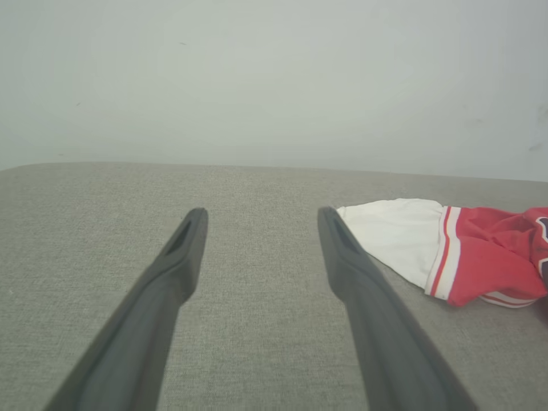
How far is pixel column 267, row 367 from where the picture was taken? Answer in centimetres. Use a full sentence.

The range from the camera to pixel column 267, row 367 is 19.2 cm.

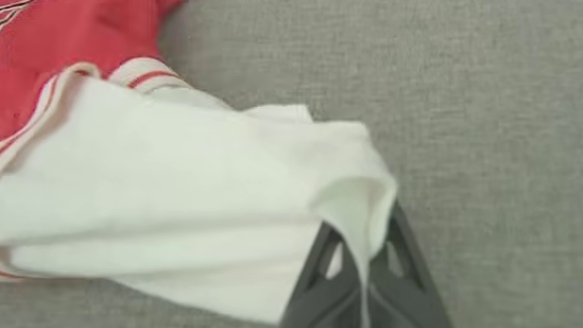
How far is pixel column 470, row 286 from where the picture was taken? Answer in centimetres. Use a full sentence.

The range from the camera to pixel column 470, row 286 is 14.2 cm.

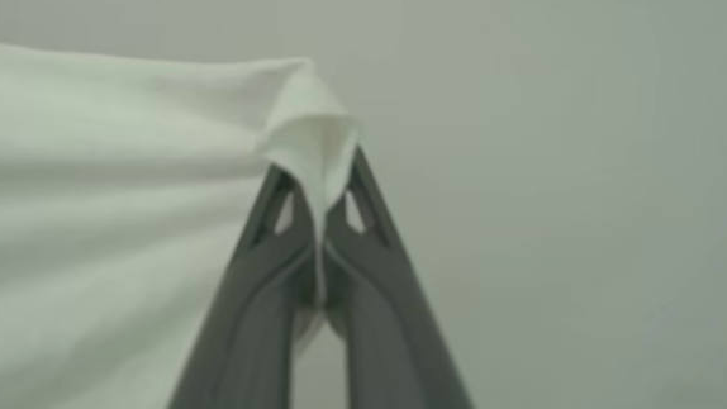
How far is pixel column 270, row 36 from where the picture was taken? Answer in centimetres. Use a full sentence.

The range from the camera to pixel column 270, row 36 is 32.2 cm.

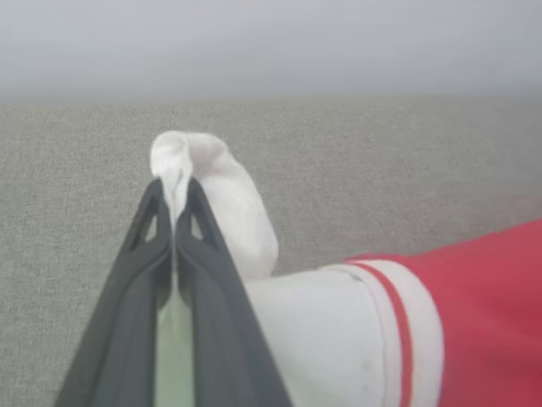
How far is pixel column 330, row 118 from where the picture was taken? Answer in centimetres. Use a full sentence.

The range from the camera to pixel column 330, row 118 is 37.8 cm.

